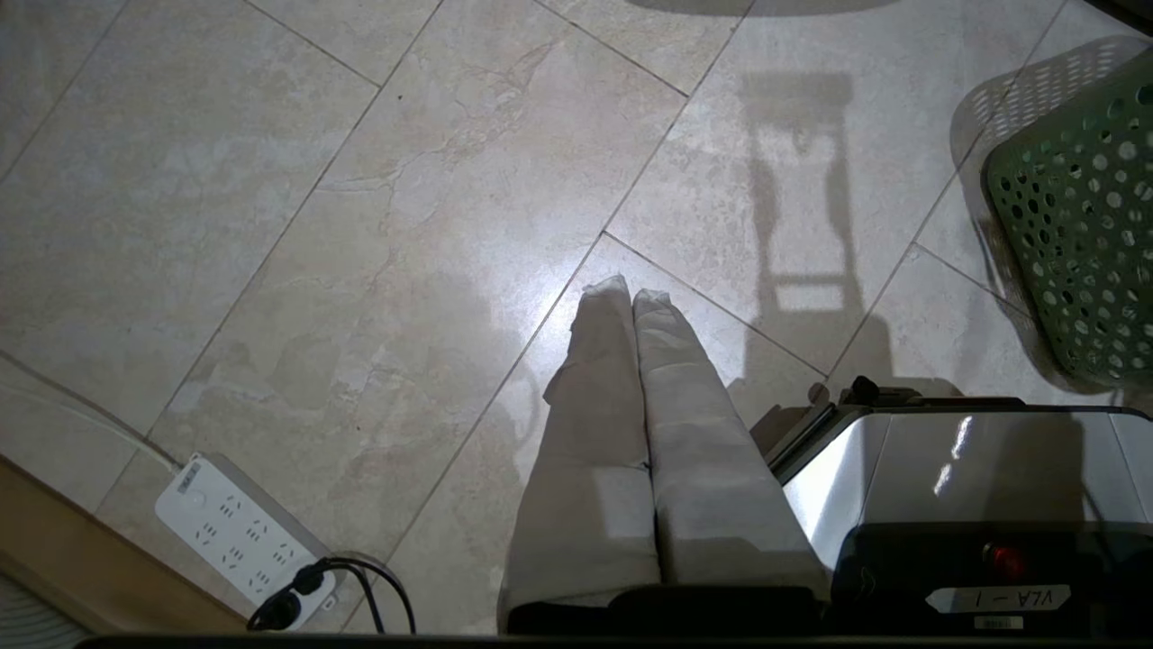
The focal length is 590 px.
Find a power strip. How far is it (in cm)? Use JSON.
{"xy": [218, 510], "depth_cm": 68.4}
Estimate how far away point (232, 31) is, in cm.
73.8
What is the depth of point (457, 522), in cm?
70.7
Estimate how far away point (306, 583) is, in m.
0.676
